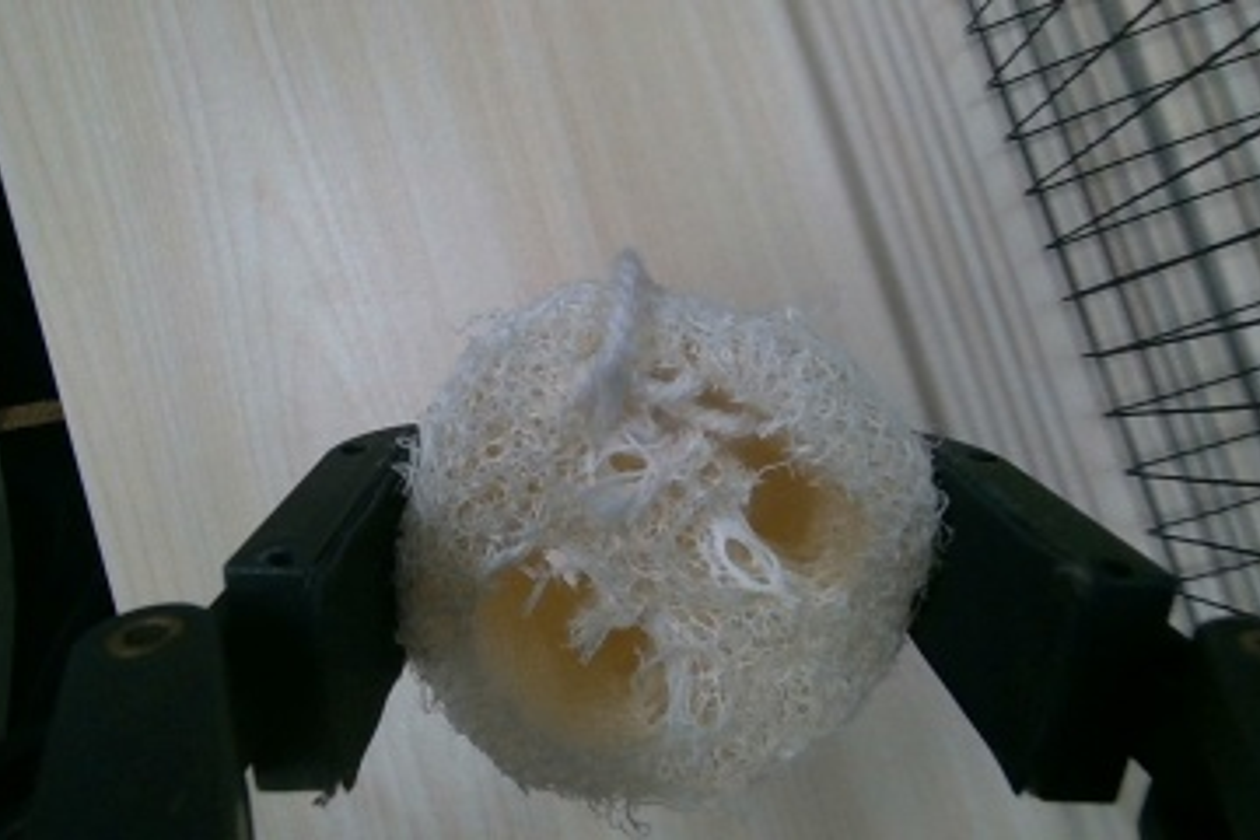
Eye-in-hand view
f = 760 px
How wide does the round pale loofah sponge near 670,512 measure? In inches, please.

2.0 inches

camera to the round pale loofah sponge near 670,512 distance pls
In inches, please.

2.8 inches from the camera.

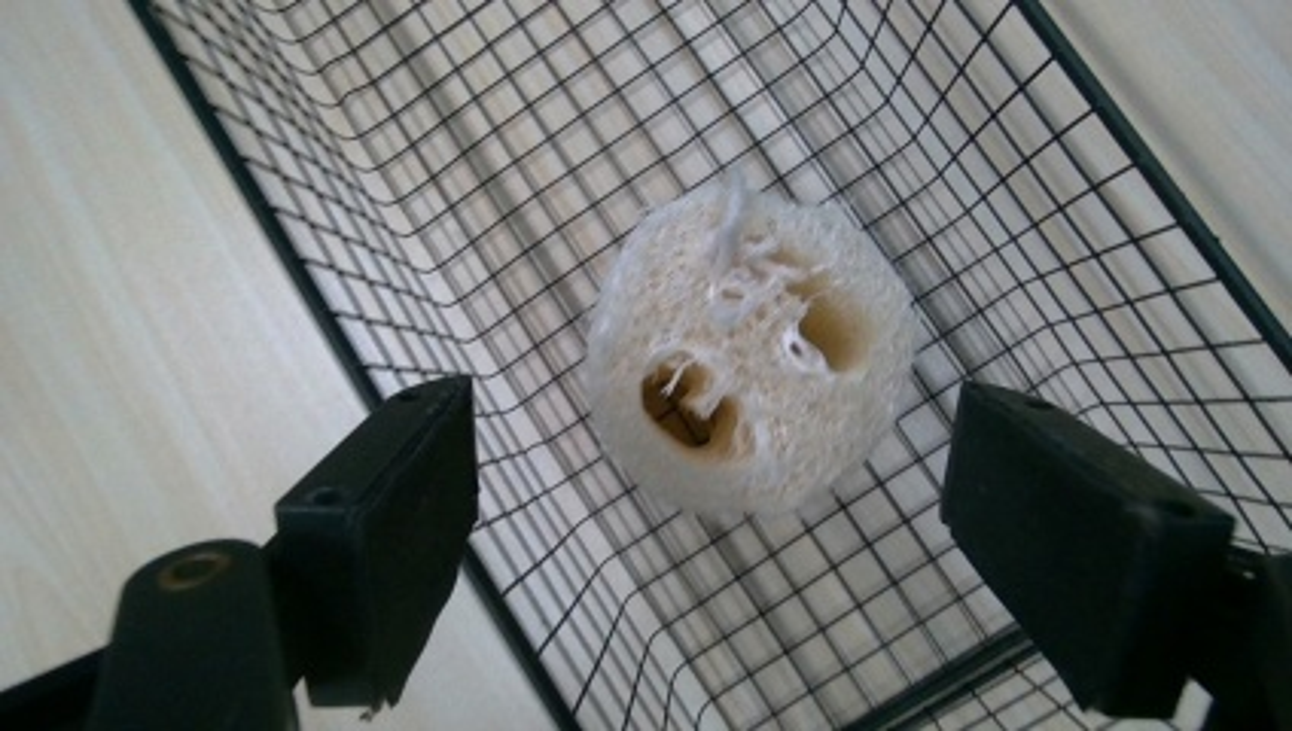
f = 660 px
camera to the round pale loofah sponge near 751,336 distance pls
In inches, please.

4.7 inches from the camera.

